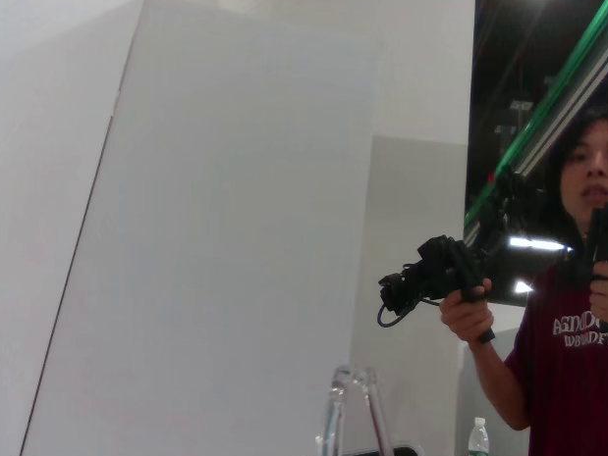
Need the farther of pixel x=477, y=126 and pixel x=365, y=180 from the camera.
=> pixel x=477, y=126
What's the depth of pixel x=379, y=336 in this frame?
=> 77.9 inches
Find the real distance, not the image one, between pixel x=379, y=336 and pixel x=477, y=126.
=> 222.5 inches
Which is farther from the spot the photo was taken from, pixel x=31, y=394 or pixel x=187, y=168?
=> pixel x=187, y=168
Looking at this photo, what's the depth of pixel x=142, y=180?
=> 34.3 inches
